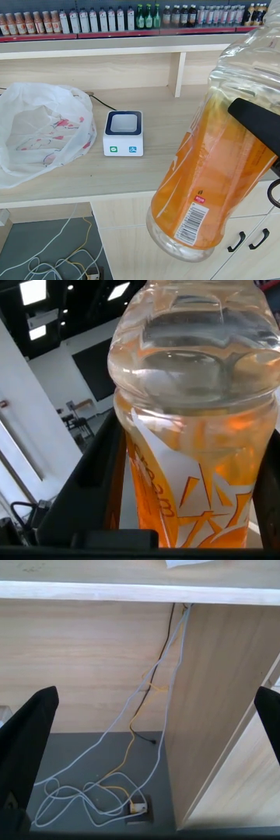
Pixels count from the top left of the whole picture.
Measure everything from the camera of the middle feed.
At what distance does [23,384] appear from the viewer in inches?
112.30

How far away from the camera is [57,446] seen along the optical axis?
3.03m

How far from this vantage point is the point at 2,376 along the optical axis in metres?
2.79

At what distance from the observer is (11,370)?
9.217 ft

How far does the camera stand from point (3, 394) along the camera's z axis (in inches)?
110.36

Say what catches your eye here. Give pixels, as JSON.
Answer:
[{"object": "bottle", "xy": [198, 435]}]

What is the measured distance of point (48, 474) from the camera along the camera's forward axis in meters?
3.03
